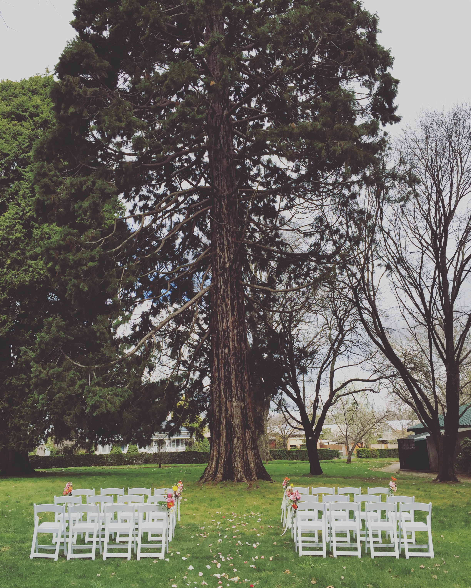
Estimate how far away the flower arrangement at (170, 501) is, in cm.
641.0
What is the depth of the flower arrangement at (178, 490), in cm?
712.5
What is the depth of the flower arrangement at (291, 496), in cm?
657.4
